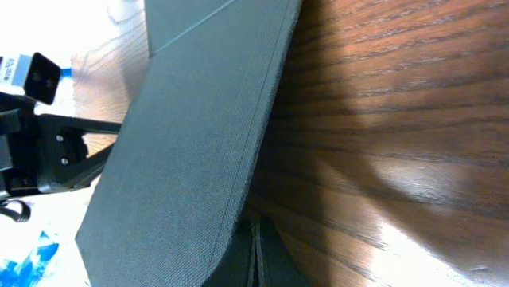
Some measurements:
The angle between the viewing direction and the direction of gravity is 50 degrees.
